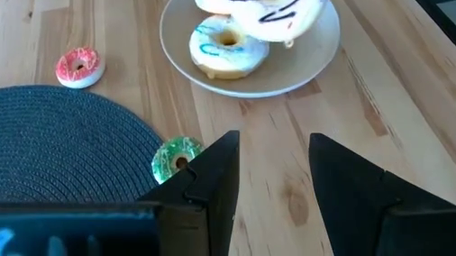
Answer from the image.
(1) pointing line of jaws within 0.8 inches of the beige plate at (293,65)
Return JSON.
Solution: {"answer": false}
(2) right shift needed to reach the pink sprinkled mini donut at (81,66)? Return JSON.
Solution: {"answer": false}
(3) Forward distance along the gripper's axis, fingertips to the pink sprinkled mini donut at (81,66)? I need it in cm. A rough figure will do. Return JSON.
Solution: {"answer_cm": 21}
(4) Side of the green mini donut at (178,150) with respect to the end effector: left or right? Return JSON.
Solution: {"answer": "left"}
